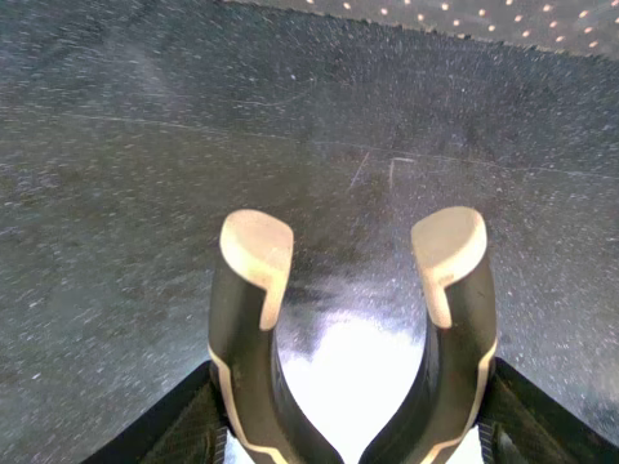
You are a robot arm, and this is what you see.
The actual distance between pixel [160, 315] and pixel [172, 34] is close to 7 in.
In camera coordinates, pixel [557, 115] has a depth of 12 in.
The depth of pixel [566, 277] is 11 in.
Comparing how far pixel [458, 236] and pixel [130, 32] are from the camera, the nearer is pixel [458, 236].
